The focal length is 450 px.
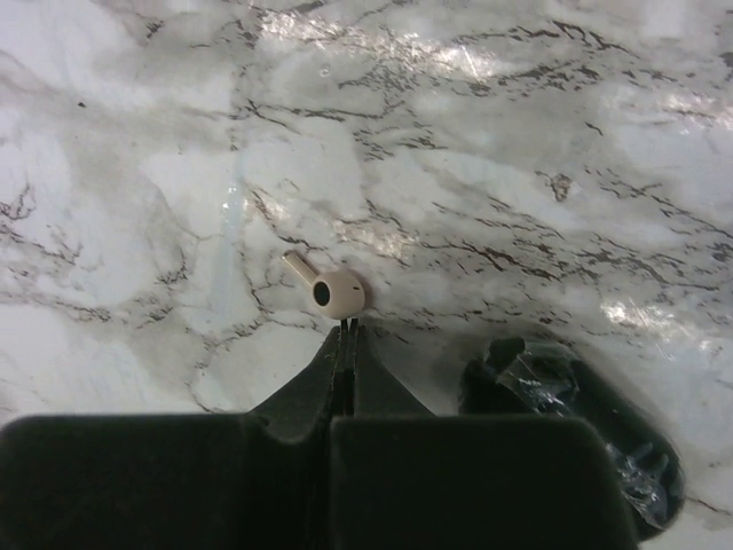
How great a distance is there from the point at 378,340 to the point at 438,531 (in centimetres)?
12.2

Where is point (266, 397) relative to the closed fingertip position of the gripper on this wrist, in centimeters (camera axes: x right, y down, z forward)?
(-3.4, 2.7, 2.7)

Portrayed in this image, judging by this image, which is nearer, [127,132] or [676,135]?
[676,135]

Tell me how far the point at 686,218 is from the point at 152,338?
0.190 m

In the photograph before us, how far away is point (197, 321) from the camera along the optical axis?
0.576 feet

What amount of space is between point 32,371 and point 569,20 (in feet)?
0.888

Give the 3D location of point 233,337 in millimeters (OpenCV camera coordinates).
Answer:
(-52, 23, 172)

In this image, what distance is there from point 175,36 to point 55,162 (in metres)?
0.076

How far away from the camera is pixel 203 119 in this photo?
0.146m

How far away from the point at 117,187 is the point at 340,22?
0.104m

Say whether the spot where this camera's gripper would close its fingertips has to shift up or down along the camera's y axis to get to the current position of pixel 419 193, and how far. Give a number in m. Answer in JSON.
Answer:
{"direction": "up", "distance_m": 0.044}

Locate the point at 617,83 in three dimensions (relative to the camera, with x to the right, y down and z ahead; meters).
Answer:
(0.059, -0.046, 0.106)

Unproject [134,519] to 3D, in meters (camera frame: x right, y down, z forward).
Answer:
(-0.016, 0.016, 0.029)

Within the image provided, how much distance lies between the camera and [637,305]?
12.0 cm

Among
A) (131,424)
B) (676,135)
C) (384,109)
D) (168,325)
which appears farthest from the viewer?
(168,325)

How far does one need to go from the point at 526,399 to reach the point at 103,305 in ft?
0.566

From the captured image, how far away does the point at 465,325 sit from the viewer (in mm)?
139

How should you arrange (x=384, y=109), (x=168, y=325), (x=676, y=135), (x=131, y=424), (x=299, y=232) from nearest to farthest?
(x=131, y=424) < (x=676, y=135) < (x=384, y=109) < (x=299, y=232) < (x=168, y=325)

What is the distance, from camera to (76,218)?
0.587 feet

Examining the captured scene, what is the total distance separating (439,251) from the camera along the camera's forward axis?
0.439ft

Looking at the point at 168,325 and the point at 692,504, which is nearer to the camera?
the point at 692,504

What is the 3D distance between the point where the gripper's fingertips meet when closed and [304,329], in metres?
0.020

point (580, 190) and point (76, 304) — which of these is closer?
point (580, 190)

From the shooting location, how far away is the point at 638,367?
0.412ft

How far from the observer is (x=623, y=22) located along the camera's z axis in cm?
10.2

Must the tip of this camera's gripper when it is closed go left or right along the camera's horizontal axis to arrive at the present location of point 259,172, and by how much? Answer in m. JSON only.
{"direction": "left", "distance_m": 0.029}

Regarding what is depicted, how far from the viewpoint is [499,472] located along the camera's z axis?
0.031 meters
